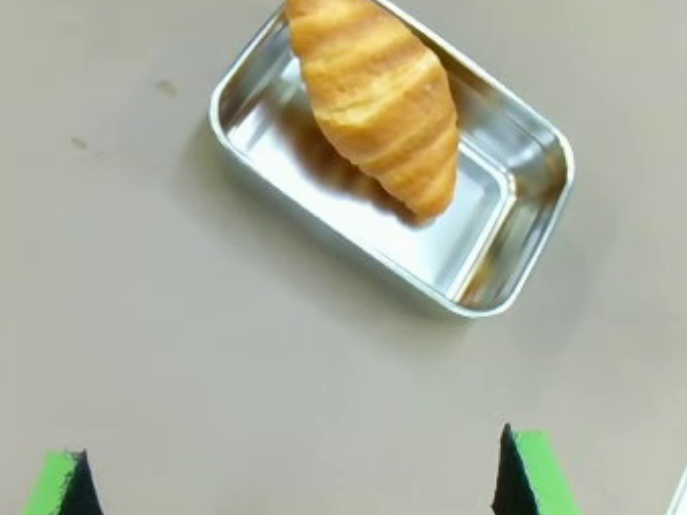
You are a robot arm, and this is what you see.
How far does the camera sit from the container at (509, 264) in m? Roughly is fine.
0.41
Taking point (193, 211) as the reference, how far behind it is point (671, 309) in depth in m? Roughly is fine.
0.08
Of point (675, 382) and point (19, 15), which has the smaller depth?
point (19, 15)
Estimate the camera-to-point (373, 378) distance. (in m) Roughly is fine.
0.40
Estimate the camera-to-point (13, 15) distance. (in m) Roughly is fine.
0.38
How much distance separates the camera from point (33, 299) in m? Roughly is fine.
0.36
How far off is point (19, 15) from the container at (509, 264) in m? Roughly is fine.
0.32
